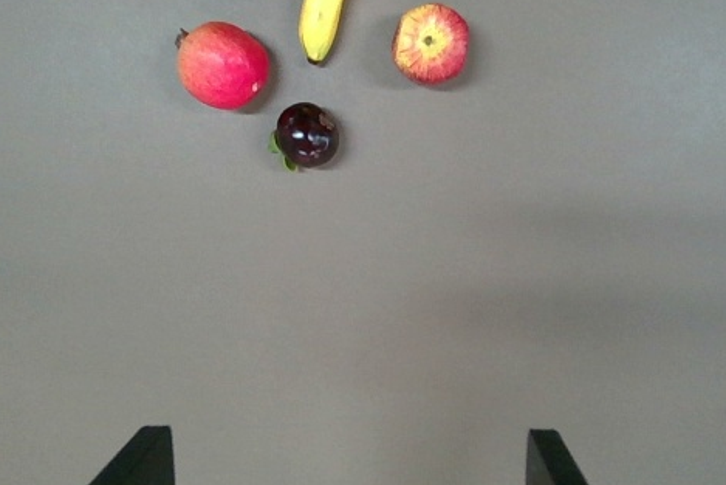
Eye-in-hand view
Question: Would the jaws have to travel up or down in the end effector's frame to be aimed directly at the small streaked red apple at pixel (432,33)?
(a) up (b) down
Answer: (a) up

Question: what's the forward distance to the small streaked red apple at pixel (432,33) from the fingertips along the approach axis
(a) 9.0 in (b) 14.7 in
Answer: (b) 14.7 in

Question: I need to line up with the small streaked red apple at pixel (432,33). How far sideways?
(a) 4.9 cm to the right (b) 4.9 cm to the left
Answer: (a) 4.9 cm to the right

